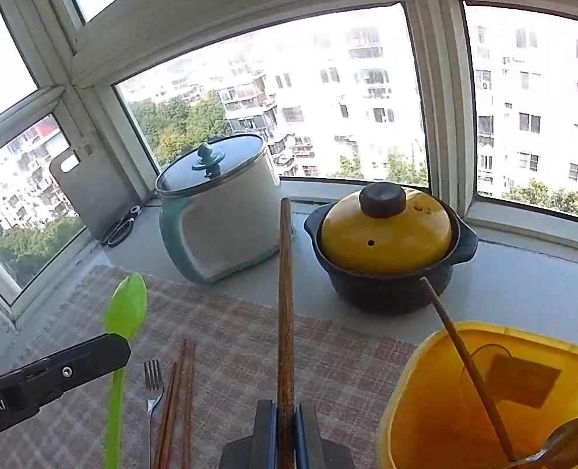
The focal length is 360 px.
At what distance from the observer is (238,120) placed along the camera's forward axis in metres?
0.626

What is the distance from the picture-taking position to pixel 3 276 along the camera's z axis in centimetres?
61.4

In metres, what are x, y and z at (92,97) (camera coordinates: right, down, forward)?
(-0.427, -0.335, 0.682)

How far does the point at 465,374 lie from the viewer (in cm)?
20.4

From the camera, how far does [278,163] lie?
2.132 ft

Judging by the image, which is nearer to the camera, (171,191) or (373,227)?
(373,227)

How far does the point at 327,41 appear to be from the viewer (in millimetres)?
448

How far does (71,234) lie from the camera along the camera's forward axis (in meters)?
0.757

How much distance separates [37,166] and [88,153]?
0.125m

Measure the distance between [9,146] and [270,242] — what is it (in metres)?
0.636

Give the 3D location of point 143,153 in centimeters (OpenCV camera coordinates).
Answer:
(-34.0, -20.7, 79.8)

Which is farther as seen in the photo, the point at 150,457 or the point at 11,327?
the point at 11,327

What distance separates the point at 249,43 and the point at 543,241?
0.511 meters

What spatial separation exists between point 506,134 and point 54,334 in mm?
786

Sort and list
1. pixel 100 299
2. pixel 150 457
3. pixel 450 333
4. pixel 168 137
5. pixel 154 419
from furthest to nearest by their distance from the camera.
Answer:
pixel 168 137 → pixel 100 299 → pixel 154 419 → pixel 150 457 → pixel 450 333

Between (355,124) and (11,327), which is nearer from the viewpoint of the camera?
(355,124)

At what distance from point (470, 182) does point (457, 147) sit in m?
0.060

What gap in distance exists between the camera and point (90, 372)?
142 mm

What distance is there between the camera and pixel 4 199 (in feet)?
2.007

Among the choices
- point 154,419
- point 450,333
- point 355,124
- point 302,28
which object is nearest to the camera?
point 450,333

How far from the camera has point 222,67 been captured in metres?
0.560

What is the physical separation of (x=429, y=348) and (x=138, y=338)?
1.341ft

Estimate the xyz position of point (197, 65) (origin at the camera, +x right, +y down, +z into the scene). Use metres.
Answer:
(-0.155, -0.310, 0.578)
